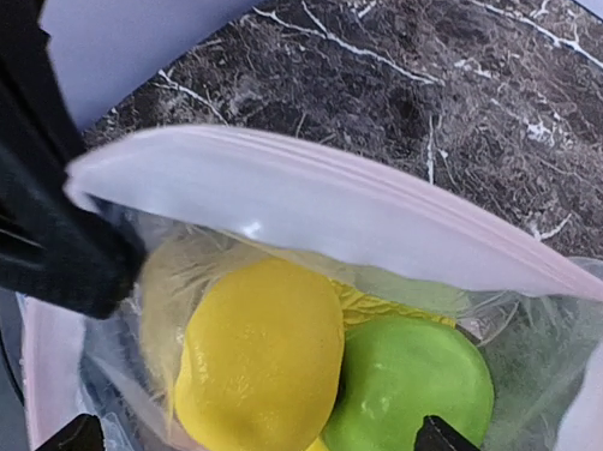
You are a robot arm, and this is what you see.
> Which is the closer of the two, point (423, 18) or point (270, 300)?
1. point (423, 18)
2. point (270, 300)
2.
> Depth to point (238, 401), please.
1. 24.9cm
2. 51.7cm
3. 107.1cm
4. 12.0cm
4.
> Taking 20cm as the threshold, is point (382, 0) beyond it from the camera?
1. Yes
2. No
1.
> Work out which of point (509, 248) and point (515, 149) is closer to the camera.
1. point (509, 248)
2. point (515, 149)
1.
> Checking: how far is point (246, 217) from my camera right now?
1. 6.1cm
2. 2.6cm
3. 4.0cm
1.
